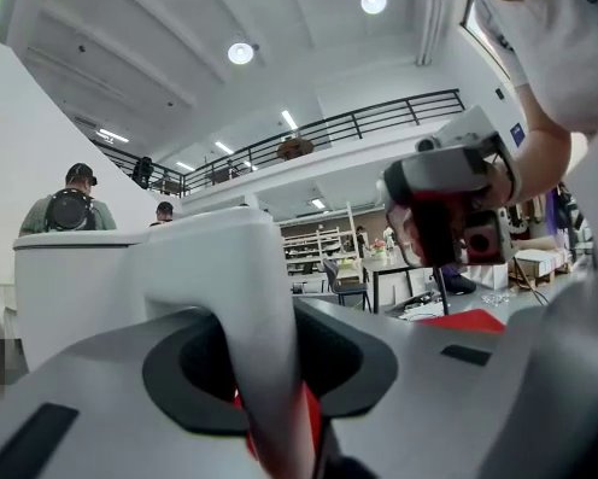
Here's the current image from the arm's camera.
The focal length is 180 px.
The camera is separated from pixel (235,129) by 4.37 metres.
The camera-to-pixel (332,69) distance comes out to 3.20 metres.
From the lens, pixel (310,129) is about 3.72 metres away.
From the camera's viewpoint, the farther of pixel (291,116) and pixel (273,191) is pixel (291,116).
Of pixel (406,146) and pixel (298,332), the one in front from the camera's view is pixel (298,332).
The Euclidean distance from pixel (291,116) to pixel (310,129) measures 1.16 metres.
